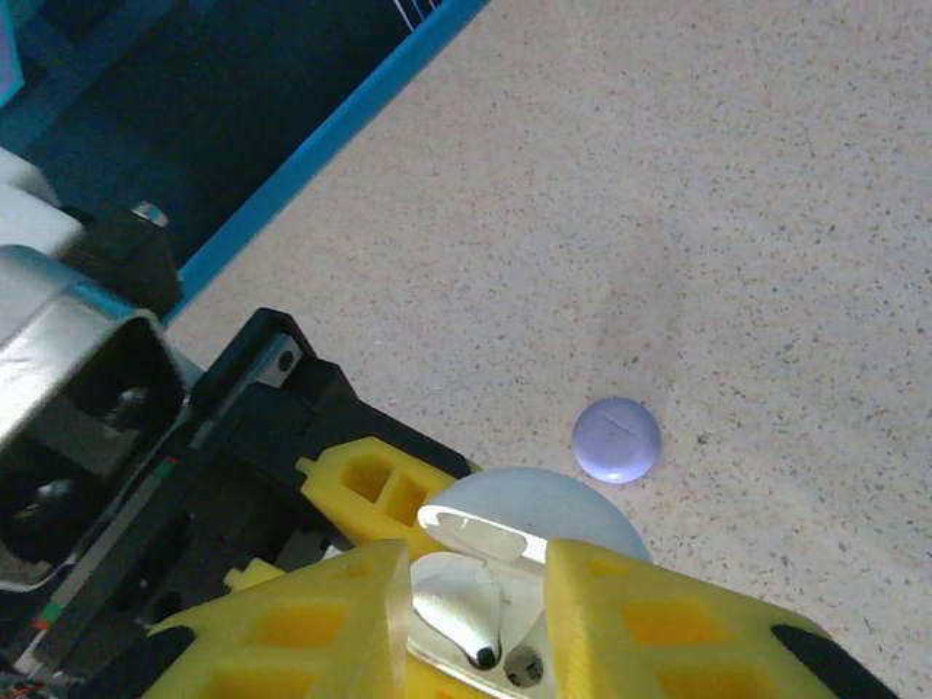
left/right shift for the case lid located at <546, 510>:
Right: 1.3 centimeters.
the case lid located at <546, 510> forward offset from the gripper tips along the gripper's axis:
1.2 centimeters.
